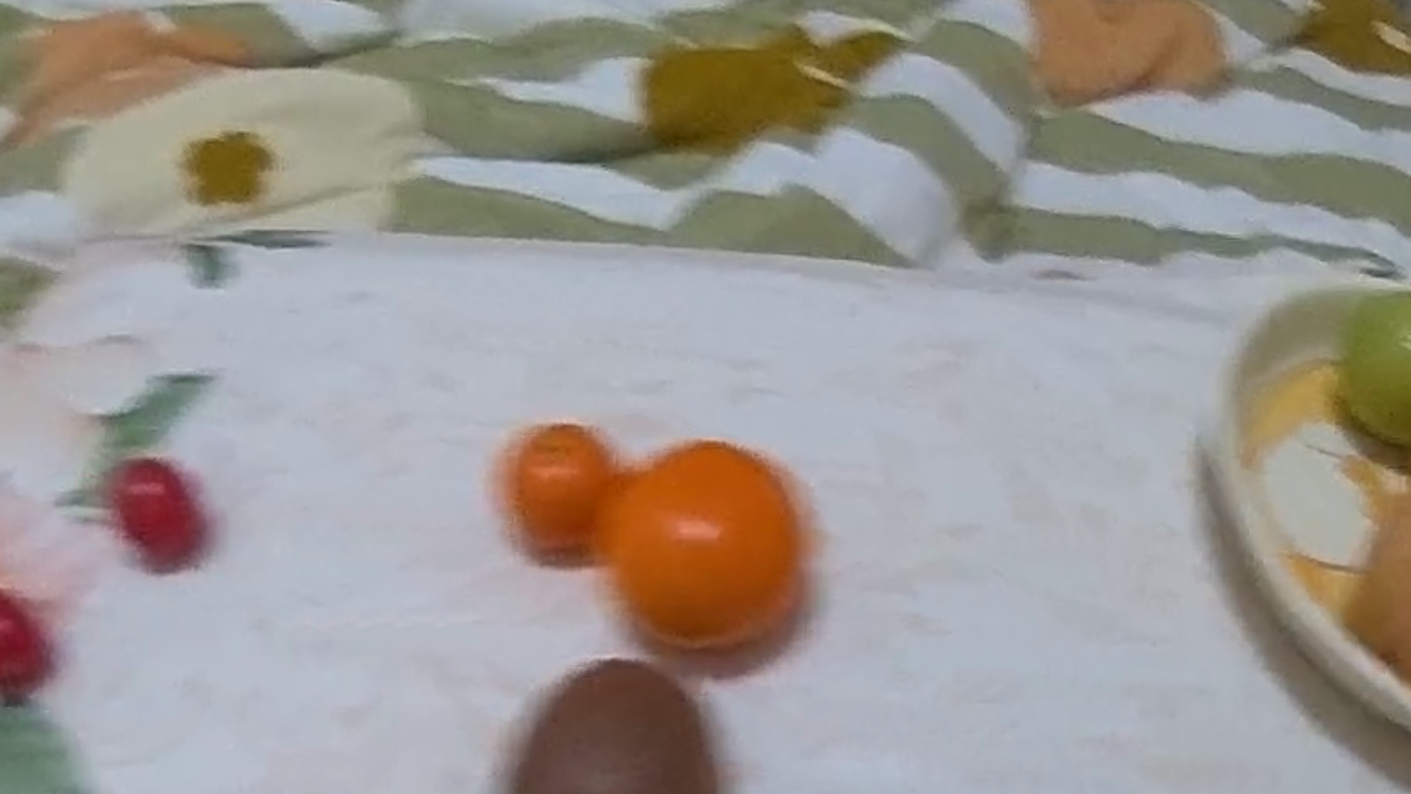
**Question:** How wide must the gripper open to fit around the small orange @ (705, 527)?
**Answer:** 5.2 centimetres

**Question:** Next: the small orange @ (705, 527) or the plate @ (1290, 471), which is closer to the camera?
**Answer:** the small orange

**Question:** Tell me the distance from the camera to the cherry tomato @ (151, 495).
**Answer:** 32.2 centimetres

